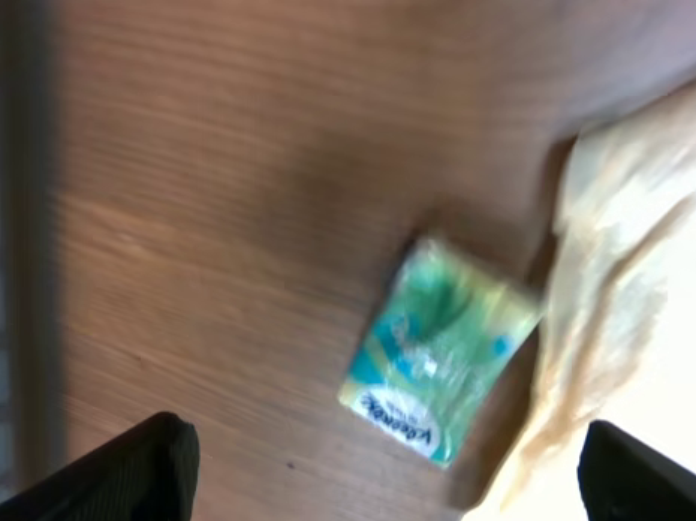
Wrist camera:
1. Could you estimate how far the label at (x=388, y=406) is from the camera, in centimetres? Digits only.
18.1
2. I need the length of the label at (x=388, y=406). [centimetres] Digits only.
3.3
